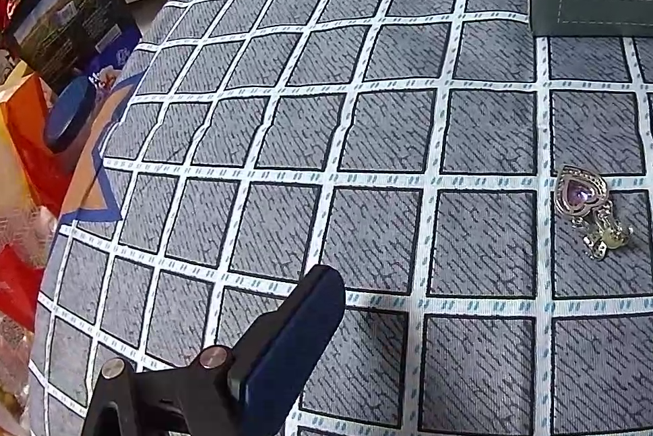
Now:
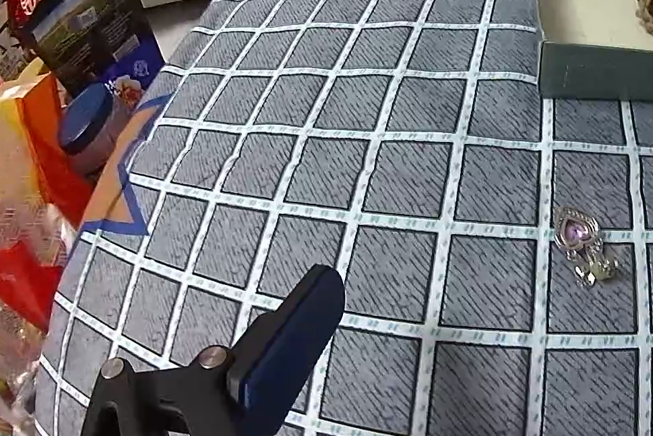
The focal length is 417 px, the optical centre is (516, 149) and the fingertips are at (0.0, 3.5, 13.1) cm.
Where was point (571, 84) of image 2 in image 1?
[566, 18]
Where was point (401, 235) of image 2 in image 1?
[382, 194]
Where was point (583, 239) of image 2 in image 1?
[589, 202]
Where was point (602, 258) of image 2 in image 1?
[613, 222]
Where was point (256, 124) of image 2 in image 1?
[227, 90]
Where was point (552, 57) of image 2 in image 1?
out of view
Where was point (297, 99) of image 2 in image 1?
[269, 59]
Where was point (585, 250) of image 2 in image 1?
[593, 214]
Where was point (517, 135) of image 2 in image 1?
[508, 76]
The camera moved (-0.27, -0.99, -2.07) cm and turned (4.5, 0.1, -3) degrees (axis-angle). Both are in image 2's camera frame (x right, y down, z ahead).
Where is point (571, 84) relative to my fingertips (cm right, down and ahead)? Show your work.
Same point in image 1: (566, 18)
Lens distortion: too large to triangulate
Estimated depth ≈ 19.5 cm
Right of the camera = (x - centre x) * depth / focal length = (571 - 516) * 19.5 / 417 = 2.6 cm
Down from the camera = (y - centre y) * depth / focal length = (84 - 149) * 19.5 / 417 = -3.0 cm
From the fingertips = (right, down, depth) - fingertips = (2.6, -3.0, 19.5) - (0.0, 3.5, 13.1) = (2.6, -6.5, 6.4) cm
Would the fingertips close on that exact spot? no
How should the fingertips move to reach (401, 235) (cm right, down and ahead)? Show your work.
Same point in image 1: (382, 194)
Lens distortion: small
With the camera's turn undone = (382, 194) rotated by (-4.5, -0.1, 3) degrees = (377, 220)
Shift in x = 377 - 401 = -24 px
Pixels from centre = 377 - 516 = -139 px
Depth = (focal length * move right - pixels from centre * move ahead) / shift = (417 * (-0.27) - (-139) * (-2.07)) / (-24) = (-112.59 - 287.73) / (-24) = -400.32 / (-24) = 16.7 cm
Right of the camera ≈ -4.8 cm
Down from the camera ≈ 3.6 cm
From the fingertips = (right, down, depth) - fingertips = (-4.8, 3.6, 16.7) - (0.0, 3.5, 13.1) = (-4.8, 0.1, 3.6) cm
Would the fingertips close on that exact spot? no
